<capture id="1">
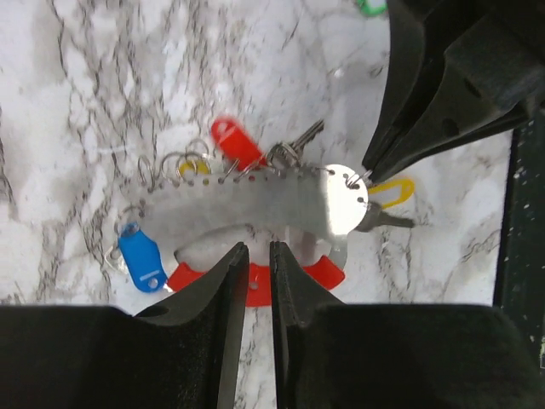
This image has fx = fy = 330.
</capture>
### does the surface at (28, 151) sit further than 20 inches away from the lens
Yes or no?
No

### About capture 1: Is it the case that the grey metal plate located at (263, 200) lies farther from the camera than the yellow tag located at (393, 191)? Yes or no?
No

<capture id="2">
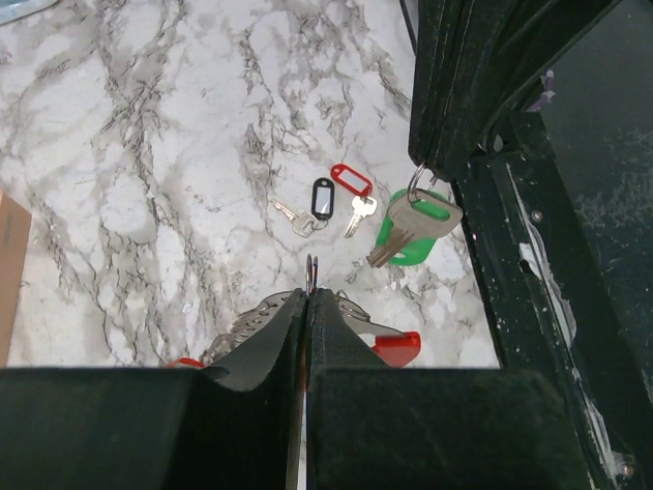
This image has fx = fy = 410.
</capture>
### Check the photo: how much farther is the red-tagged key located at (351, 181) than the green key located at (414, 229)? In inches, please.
10.8 inches

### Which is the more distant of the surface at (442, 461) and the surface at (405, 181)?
The surface at (405, 181)

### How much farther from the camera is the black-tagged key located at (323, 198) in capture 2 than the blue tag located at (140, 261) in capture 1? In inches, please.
7.5 inches

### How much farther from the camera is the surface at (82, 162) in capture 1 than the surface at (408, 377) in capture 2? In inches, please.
7.4 inches

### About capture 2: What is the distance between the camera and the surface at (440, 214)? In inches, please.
5.6 inches

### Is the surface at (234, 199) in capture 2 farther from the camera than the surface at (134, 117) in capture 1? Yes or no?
Yes

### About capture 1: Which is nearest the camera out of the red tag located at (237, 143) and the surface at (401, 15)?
The surface at (401, 15)

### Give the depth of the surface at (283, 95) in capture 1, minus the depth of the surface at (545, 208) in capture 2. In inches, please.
-7.4 inches

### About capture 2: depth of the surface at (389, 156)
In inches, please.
17.4 inches

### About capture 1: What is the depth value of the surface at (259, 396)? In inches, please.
9.4 inches

